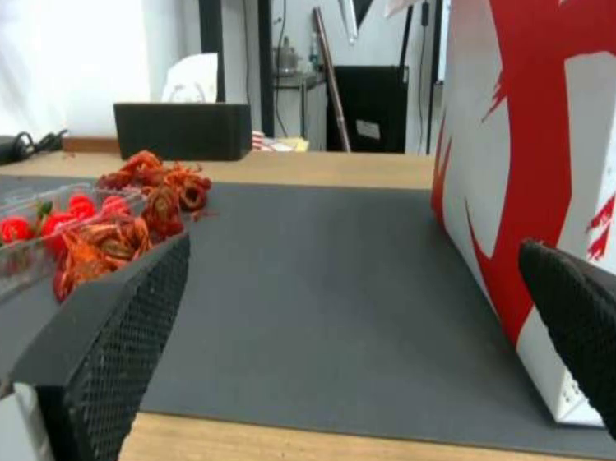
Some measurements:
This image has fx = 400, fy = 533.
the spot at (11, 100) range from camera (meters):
0.885
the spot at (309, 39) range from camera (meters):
2.671
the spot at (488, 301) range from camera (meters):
0.298
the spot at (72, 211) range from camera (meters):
0.396
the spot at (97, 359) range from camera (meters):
0.079
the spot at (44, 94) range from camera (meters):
0.872
